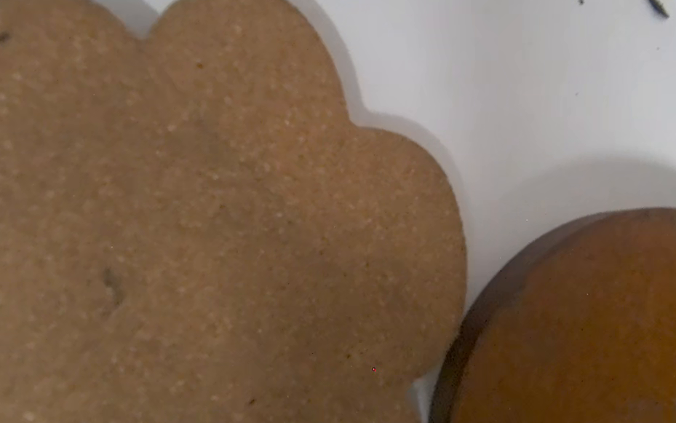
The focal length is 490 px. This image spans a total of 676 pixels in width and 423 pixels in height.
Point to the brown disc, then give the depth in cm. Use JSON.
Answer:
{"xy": [659, 372], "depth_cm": 10.7}

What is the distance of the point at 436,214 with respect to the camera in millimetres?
105

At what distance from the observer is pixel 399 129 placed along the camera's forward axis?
111 mm

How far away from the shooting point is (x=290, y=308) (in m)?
0.100

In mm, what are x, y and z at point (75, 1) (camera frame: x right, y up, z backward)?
(-47, 35, -98)

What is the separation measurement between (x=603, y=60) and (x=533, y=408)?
0.081 meters

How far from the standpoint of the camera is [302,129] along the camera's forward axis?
10.2cm

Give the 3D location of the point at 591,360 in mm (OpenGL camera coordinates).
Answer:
(57, -31, -104)

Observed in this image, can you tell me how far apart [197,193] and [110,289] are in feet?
0.076

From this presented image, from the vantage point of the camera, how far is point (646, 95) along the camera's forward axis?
4.82 inches

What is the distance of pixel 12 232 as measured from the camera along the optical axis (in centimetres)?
9.4

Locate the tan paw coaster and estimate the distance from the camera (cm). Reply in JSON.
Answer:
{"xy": [137, 295], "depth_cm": 9.6}

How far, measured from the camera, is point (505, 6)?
11.7cm

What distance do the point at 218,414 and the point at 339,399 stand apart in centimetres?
2.4

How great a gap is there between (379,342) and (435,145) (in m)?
0.043

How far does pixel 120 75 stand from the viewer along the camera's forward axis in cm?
9.8
